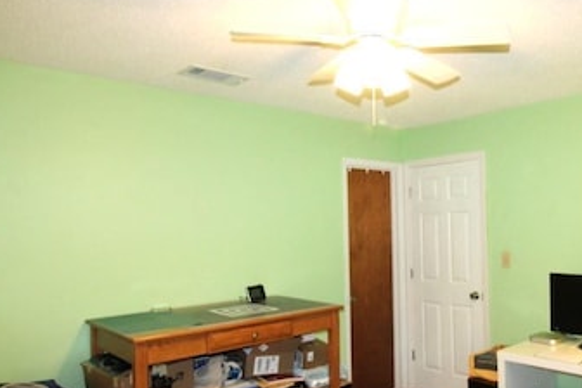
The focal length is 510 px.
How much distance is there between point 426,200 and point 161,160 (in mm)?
2198

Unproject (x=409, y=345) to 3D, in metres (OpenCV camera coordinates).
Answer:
(1.08, 1.37, 4.47)

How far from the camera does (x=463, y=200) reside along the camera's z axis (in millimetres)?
4079

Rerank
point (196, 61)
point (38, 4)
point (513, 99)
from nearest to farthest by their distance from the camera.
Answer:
point (38, 4)
point (196, 61)
point (513, 99)

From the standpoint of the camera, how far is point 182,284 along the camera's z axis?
11.3 feet

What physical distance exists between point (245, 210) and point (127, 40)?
4.67 ft

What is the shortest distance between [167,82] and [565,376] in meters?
3.30

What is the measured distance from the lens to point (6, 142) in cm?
301

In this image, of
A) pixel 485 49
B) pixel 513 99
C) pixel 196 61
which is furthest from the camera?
pixel 513 99

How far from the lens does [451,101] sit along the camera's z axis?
356cm

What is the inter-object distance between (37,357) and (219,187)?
4.58 feet

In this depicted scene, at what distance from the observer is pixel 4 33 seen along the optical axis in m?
2.65

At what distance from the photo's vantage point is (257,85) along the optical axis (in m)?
3.38

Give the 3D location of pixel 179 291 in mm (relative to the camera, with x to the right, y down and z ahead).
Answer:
(-675, 627, 3434)

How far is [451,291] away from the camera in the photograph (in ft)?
13.6

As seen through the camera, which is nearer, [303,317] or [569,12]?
[569,12]

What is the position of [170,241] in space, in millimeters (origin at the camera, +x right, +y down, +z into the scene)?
(-719, 306, 3428)

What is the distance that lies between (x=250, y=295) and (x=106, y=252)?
908 mm

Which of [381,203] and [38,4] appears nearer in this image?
[38,4]

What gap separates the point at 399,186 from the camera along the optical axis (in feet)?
15.0

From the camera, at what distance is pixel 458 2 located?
1992 millimetres

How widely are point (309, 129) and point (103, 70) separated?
1498 mm
